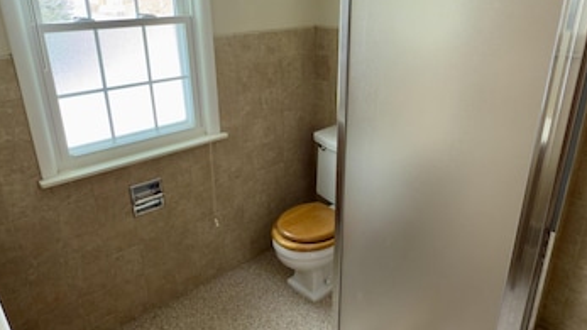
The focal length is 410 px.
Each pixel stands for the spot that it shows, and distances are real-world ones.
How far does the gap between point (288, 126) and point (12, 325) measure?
157cm

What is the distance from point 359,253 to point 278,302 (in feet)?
3.29

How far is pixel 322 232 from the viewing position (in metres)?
2.07

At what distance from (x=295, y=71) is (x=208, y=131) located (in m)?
0.60

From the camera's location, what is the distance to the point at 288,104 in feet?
7.65

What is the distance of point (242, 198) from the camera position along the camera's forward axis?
92.1 inches

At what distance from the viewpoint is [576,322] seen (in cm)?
185

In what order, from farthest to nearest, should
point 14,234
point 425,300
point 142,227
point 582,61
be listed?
1. point 142,227
2. point 14,234
3. point 425,300
4. point 582,61

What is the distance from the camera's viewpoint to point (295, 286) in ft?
7.57

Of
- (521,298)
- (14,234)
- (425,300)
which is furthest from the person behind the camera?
(14,234)

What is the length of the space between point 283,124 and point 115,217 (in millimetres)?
1002

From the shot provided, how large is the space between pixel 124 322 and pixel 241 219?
77cm

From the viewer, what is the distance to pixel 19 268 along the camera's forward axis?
166 centimetres

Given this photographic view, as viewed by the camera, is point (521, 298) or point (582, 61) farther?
point (521, 298)

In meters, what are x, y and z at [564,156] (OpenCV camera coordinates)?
(0.53, -0.02, 0.79)

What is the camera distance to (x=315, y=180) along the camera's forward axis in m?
2.66

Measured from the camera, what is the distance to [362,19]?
109 centimetres

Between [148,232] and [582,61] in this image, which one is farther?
[148,232]

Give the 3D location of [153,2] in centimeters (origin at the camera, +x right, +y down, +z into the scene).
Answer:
(-61, -71, 177)

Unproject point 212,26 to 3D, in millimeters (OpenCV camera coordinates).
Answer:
(-374, -649, 1899)

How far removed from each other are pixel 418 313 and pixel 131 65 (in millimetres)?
1489

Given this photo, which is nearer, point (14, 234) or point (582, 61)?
point (582, 61)

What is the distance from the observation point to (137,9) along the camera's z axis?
173 centimetres
